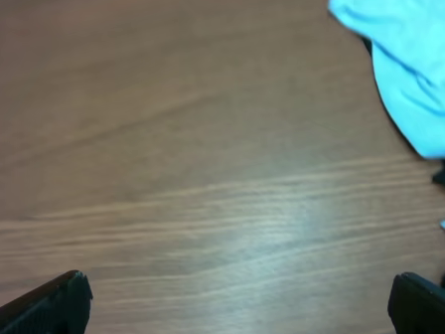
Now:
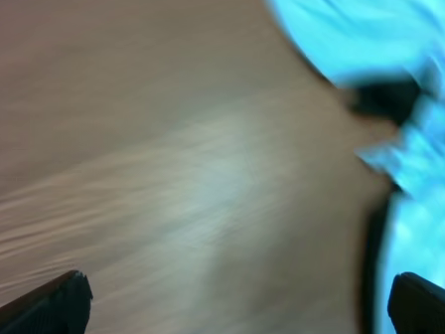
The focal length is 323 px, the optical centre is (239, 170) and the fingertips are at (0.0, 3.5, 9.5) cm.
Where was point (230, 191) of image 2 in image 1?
[299, 238]
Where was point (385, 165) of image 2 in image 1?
out of view
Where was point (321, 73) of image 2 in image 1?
[416, 151]
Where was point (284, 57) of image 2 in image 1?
[386, 135]
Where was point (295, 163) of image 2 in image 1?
[373, 224]
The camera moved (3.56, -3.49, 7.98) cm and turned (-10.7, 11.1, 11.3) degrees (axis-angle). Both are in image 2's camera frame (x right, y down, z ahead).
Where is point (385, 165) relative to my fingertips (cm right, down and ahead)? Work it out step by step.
In image 1: out of view, so can't triangulate
Depth by eye: about 27.7 cm
Right of the camera = (x - centre x) * depth / focal length = (385 - 239) * 27.7 / 323 = 12.5 cm
Down from the camera = (y - centre y) * depth / focal length = (165 - 170) * 27.7 / 323 = -0.4 cm
Offset = (right, down, depth) - fingertips = (12.5, -0.4, 27.7) - (0.0, 3.5, 9.5) = (12.5, -3.9, 18.2) cm
Would the fingertips close on that exact spot? no
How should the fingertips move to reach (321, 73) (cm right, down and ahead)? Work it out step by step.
In image 1: (416, 151)
Lens distortion: small, but the point shifts too little to triangulate reliably
Depth by eye: about 29.2 cm
Right of the camera = (x - centre x) * depth / focal length = (321 - 239) * 29.2 / 323 = 7.4 cm
Down from the camera = (y - centre y) * depth / focal length = (73 - 170) * 29.2 / 323 = -8.8 cm
Offset = (right, down, depth) - fingertips = (7.4, -8.8, 29.2) - (0.0, 3.5, 9.5) = (7.4, -12.3, 19.7) cm
Would the fingertips close on that exact spot? no
